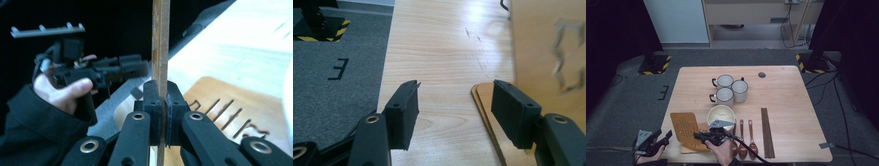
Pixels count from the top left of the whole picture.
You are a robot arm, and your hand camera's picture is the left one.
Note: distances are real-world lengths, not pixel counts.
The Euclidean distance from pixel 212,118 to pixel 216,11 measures 158.0 cm.
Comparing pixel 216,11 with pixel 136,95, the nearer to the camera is pixel 136,95.
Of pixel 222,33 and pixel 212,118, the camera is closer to pixel 212,118.
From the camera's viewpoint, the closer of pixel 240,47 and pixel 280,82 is pixel 280,82.
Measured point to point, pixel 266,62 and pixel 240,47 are 5.9 cm apart.
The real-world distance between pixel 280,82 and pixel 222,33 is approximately 16.7 cm.
